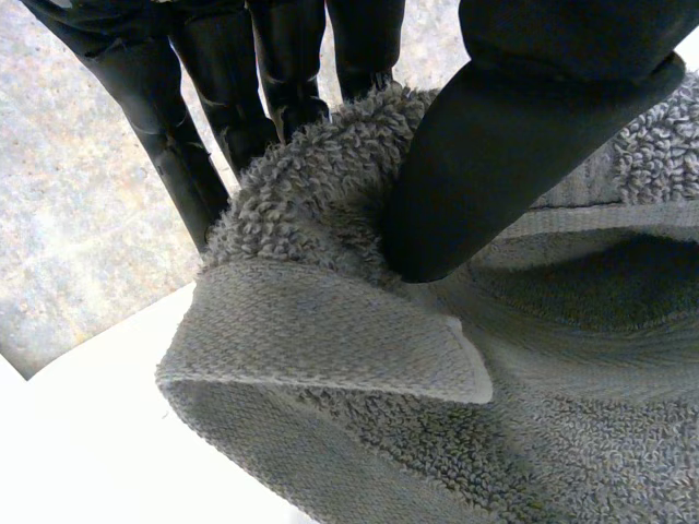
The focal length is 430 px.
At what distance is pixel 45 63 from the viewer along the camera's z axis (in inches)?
20.32

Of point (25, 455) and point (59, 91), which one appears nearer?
point (25, 455)

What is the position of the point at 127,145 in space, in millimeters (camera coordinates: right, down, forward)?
(-297, -160, 566)

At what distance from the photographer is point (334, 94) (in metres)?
0.634

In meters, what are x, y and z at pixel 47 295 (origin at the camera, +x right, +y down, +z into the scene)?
(-0.414, 0.041, 0.581)

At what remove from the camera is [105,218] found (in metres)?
0.580

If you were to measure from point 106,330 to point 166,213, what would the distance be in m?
0.192

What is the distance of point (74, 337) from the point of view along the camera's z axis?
60.5cm

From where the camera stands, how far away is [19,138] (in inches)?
20.74

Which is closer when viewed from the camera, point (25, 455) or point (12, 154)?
point (25, 455)

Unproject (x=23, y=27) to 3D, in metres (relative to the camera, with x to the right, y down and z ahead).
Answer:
(-0.385, -0.280, 0.502)

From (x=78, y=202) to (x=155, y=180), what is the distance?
10.2 centimetres

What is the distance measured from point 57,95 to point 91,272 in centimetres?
23.0

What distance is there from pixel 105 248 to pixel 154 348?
20.3 cm

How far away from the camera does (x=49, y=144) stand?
1.766 feet

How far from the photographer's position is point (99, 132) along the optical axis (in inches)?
21.74

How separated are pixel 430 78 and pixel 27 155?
574 millimetres

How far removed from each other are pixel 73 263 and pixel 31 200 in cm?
9.4

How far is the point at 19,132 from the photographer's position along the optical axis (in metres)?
0.525

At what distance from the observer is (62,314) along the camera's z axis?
59.3 cm

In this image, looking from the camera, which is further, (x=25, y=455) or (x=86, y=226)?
(x=86, y=226)
